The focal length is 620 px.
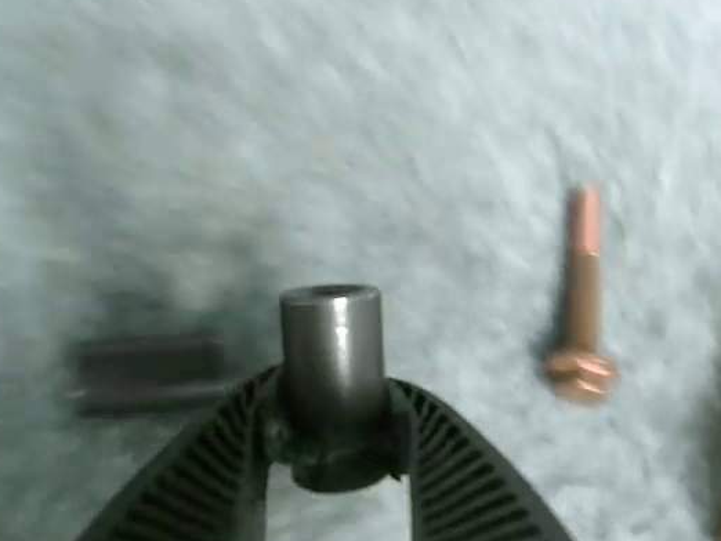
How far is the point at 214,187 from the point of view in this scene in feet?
0.575

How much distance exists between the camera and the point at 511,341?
0.182m

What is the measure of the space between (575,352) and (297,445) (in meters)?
0.095

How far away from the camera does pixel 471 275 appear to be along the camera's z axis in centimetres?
18.7

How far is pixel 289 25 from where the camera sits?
204mm

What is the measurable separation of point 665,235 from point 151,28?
0.593 ft

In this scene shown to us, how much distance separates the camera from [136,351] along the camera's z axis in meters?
0.144

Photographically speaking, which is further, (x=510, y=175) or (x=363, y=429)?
(x=510, y=175)

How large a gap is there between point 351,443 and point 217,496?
26mm

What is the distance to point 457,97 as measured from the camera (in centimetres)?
21.2

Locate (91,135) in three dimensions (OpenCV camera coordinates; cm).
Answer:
(-7.3, -3.7, 17.1)

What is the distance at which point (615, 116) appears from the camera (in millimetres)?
229

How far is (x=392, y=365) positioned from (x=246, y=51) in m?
0.107

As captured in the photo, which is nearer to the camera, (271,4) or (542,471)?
(542,471)

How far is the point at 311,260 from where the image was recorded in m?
0.175

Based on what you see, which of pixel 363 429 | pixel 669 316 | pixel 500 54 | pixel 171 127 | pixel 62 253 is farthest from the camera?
pixel 500 54

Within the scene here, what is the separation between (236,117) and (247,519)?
0.418ft

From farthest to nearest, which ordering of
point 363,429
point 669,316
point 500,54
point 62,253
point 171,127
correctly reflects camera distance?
point 500,54
point 669,316
point 171,127
point 62,253
point 363,429

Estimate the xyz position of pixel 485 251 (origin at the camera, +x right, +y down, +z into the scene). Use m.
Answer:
(0.039, -0.006, 0.192)

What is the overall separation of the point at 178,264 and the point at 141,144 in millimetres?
37

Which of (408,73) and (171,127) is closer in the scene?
(171,127)

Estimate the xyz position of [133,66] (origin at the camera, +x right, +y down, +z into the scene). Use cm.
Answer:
(-6.6, -5.9, 18.3)

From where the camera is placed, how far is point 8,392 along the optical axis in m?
0.143
